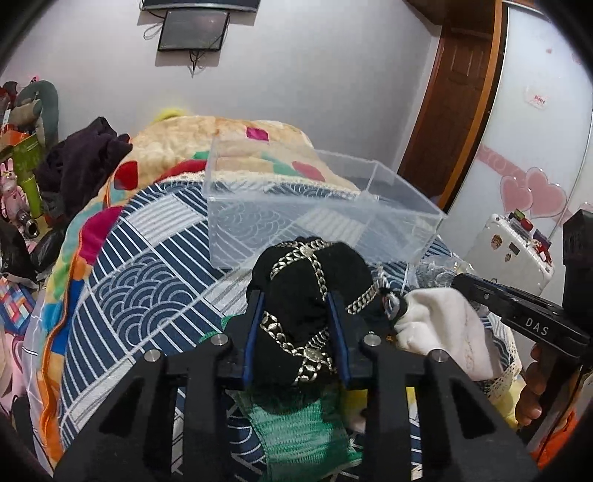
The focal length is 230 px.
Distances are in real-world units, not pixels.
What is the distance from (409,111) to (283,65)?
1371 millimetres

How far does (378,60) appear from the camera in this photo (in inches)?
53.74

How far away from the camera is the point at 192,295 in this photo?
158mm

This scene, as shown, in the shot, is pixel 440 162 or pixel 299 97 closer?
pixel 299 97

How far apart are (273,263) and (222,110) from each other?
1507mm

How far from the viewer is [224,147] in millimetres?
263

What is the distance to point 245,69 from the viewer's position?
113.1 centimetres

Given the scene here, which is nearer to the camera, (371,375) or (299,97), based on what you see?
(371,375)

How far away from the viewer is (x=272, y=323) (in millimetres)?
103

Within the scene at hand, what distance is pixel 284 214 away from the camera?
6.49 inches

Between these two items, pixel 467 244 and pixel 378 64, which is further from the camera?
pixel 378 64

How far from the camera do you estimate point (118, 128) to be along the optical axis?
0.99 m

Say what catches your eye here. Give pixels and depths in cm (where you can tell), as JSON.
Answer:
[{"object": "blue patterned bedspread", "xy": [140, 281], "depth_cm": 15.0}, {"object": "white cloth", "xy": [449, 326], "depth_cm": 12.0}, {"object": "white suitcase", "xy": [511, 251]}, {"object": "colourful blanket", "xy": [237, 136]}, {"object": "clear plastic bin", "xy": [296, 207]}]

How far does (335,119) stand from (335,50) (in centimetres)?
58.7

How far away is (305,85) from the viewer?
1359mm

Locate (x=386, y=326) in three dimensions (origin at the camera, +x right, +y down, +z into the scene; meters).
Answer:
(0.059, 0.058, 0.137)

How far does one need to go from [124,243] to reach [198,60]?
141.6 centimetres

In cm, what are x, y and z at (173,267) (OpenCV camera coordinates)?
(-10.5, 2.3, 17.1)
